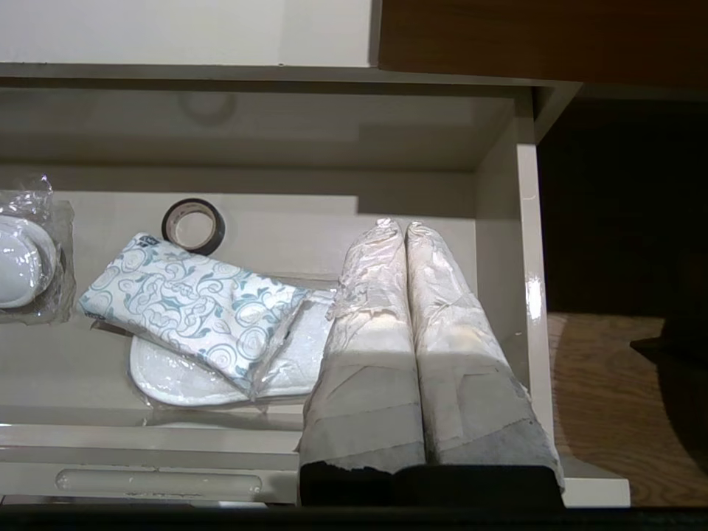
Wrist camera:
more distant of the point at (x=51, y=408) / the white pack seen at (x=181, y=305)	The point at (x=51, y=408)
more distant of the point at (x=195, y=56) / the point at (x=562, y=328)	The point at (x=562, y=328)
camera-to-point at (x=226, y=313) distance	419 mm
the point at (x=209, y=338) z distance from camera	402 mm
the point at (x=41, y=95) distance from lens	393 mm
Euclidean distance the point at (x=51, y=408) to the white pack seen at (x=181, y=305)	207 mm
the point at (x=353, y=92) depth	378 mm
